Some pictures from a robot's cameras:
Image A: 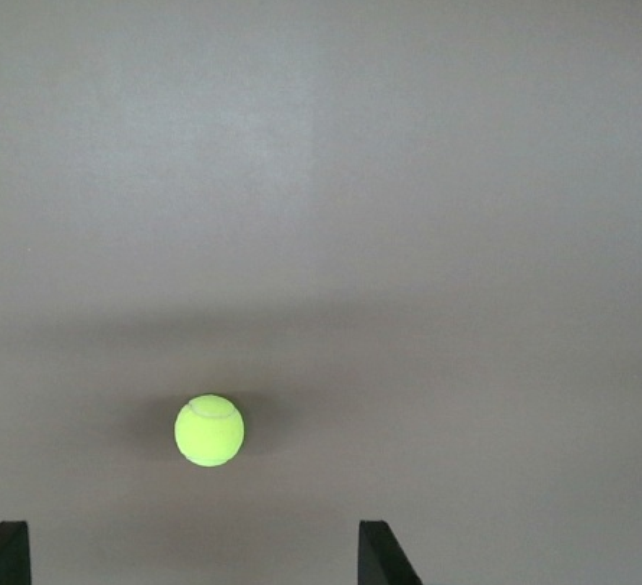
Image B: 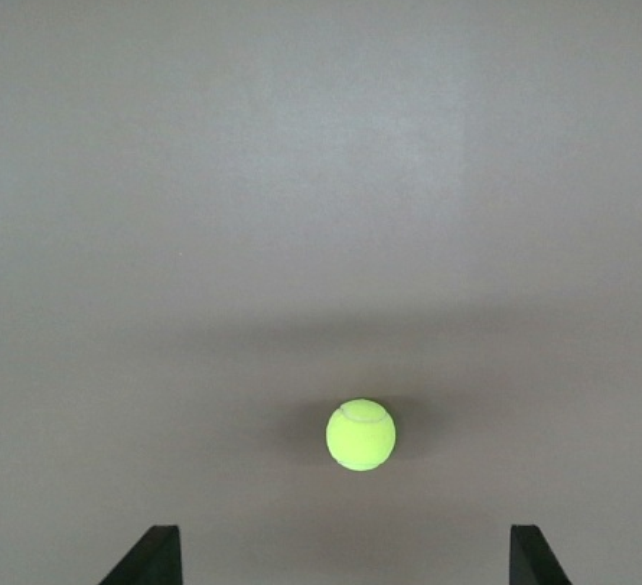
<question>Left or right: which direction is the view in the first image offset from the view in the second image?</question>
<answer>Right</answer>
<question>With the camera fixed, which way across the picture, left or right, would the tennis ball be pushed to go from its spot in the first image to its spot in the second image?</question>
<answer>Right</answer>
